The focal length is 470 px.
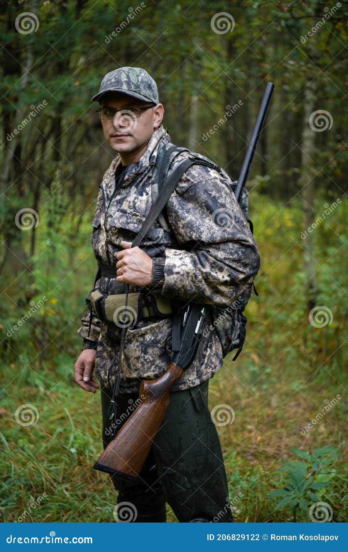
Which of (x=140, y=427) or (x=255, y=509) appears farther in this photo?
(x=255, y=509)

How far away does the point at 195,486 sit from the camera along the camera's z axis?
2.14m

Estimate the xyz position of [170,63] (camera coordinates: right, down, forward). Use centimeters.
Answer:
(-7, -408, 899)

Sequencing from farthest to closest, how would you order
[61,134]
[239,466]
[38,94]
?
[61,134]
[38,94]
[239,466]

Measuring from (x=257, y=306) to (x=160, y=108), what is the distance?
4.89 metres

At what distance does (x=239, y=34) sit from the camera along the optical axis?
22.0 feet

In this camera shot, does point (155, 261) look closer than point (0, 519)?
Yes

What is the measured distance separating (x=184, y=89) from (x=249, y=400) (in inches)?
159

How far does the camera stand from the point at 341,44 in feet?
20.0

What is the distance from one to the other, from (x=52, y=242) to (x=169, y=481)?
3.20 m

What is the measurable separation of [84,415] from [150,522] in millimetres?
1648

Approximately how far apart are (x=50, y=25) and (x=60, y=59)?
0.40 metres

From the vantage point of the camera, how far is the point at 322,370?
199 inches

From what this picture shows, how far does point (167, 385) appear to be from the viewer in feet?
6.72

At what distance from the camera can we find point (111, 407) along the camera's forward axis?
7.57 ft

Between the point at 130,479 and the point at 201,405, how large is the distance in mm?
450

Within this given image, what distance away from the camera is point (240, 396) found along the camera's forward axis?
182 inches

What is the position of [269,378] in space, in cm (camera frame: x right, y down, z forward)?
(103, 110, 501)

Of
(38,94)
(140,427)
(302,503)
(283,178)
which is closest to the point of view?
(140,427)

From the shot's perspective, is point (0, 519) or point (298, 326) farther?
point (298, 326)

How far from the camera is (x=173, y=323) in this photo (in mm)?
2178

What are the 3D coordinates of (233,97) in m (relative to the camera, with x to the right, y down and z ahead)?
(1.65, -4.95, 12.98)

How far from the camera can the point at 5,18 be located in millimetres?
4934
